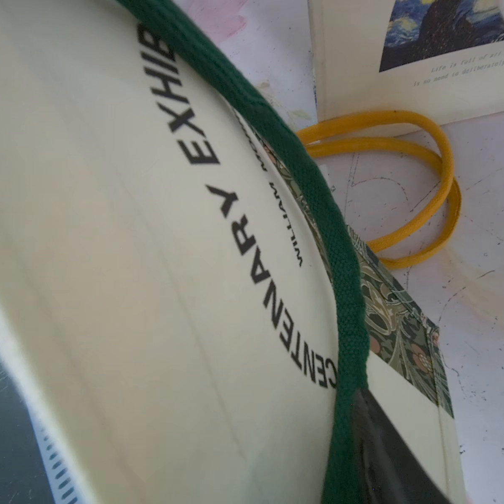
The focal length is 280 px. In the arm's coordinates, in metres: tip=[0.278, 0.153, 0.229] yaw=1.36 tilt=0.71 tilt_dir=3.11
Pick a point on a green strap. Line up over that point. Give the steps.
Green strap: at (166, 22)
Where the gripper would land: (321, 347)
Gap right in the picture ≈ -0.031 m
Gap up in the picture ≈ 0.104 m
Picture right, in the arm's axes = (cos(yaw), sin(yaw)) = (cos(1.36), sin(1.36)) = (0.209, 0.978)
Picture up, in the arm's axes = (-sin(yaw), cos(yaw)) = (-0.978, 0.209)
Move = gap right × picture right + gap up × picture up = -0.031 × (0.209, 0.978) + 0.104 × (-0.978, 0.209) = (-0.108, -0.009) m
Goal = tip + move = (0.278, 0.153) + (-0.108, -0.009) = (0.170, 0.144) m
Distance to move = √((-0.108)² + (-0.009)²) = 0.108 m
Lined up before the move (within 0.02 m)? 0.108 ≥ 0.02, so no
